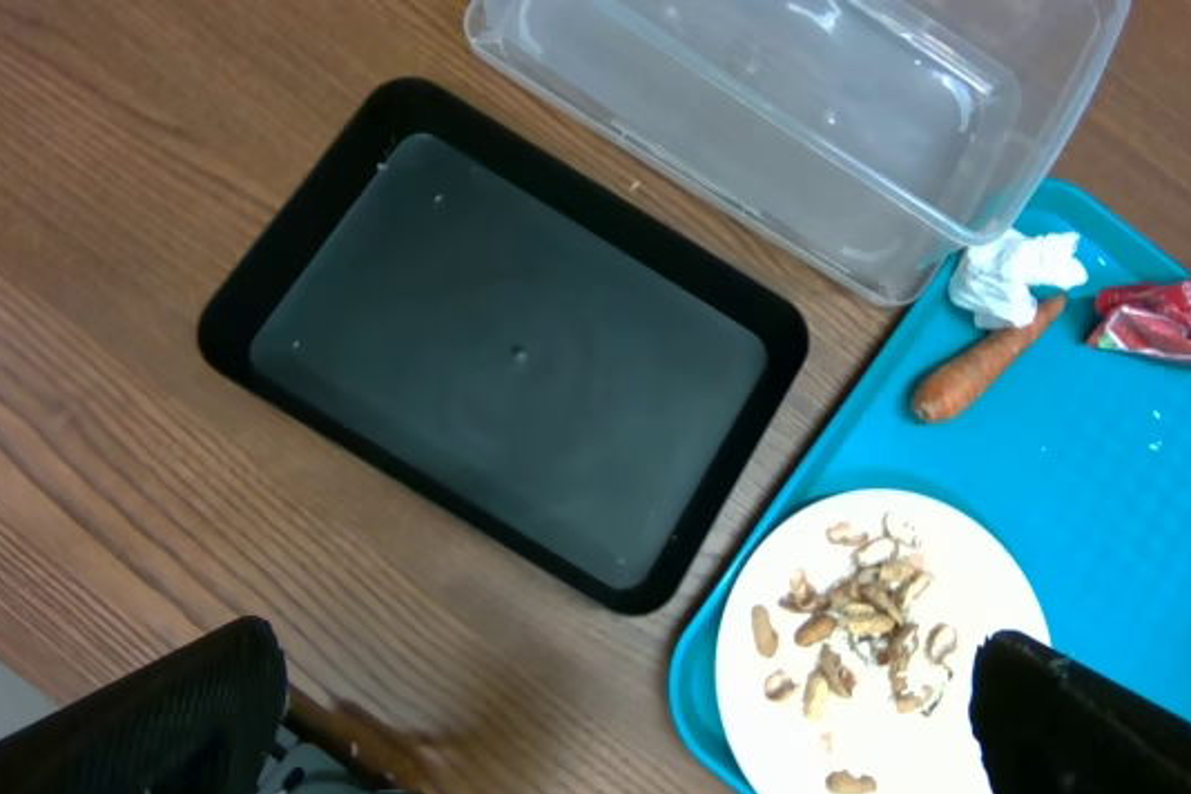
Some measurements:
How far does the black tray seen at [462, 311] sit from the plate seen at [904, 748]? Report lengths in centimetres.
33.4 centimetres.

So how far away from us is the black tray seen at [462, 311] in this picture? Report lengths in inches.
15.7 inches.

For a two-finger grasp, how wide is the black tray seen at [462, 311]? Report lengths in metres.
0.193 metres.

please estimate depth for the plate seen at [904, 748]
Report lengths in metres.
0.383 metres.

